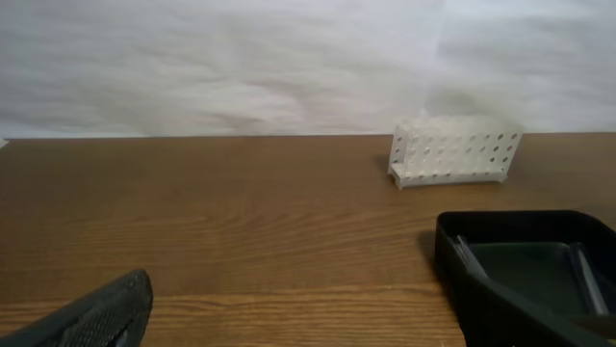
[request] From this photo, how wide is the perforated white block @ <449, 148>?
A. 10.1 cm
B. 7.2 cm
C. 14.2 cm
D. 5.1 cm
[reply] A.
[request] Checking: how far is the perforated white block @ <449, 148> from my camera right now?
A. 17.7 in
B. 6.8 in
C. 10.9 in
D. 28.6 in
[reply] A.
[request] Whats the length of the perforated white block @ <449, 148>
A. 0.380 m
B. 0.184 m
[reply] B.
